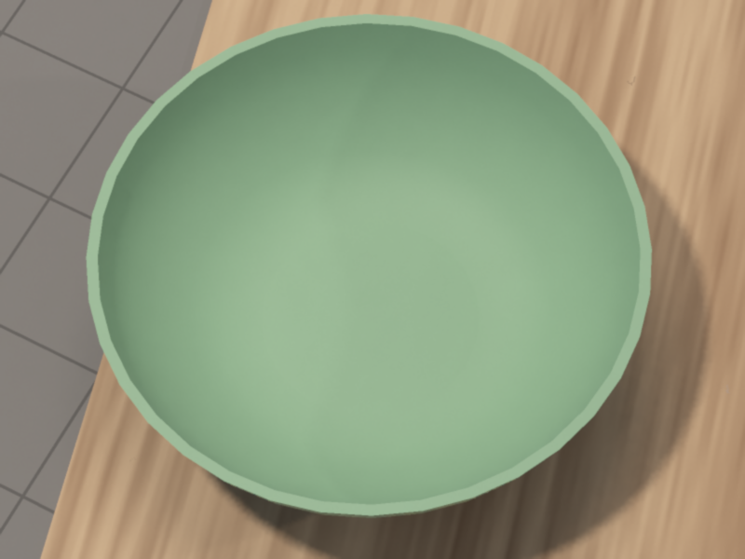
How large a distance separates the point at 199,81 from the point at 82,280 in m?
0.07

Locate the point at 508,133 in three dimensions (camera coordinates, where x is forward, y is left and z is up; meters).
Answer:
(0.798, -0.038, 0.041)

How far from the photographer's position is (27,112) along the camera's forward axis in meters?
0.83

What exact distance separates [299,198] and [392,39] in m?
0.05

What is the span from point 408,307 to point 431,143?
1.91 inches

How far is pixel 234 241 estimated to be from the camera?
80.1cm

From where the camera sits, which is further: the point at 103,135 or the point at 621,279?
the point at 103,135

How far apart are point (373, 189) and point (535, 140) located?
1.94 inches

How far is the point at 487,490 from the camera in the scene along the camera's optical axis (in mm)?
728

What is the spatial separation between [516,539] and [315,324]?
8.3 cm

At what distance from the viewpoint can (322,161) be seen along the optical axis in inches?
31.86

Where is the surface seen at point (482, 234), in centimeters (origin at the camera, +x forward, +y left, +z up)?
(80.4, -3.1, 1.3)

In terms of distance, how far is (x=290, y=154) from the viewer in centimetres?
80.7

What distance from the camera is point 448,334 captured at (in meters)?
0.79

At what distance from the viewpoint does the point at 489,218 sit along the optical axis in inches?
31.62

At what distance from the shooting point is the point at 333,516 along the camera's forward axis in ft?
2.53

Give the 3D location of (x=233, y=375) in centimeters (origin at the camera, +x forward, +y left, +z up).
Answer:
(78.3, 3.8, -2.6)

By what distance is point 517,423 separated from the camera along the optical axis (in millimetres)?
767

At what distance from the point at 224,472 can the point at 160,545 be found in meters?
0.05
